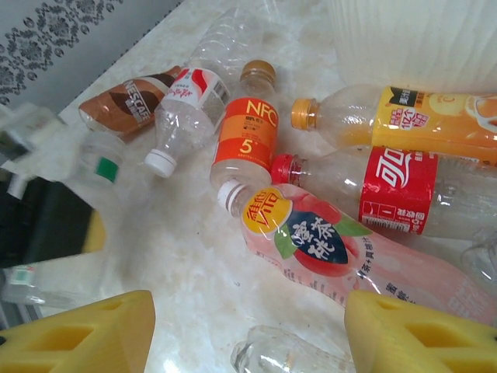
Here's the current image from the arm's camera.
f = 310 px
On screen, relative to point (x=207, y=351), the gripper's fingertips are higher.
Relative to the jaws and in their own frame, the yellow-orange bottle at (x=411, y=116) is 0.127 m right, 0.021 m up and 0.167 m forward.
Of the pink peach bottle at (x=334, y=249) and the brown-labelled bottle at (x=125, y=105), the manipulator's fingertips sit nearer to the pink peach bottle.
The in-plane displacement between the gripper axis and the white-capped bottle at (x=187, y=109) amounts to 0.064 m left and 0.009 m up.
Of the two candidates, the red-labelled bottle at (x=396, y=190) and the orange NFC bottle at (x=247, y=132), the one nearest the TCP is the red-labelled bottle.
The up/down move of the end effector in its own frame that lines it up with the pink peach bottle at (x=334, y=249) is 0.051 m down.
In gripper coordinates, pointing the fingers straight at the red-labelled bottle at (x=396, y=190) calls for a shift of 0.103 m right and 0.021 m down.
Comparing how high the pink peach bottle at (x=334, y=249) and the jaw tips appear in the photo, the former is higher.
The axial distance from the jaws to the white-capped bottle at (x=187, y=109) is 0.260 m.
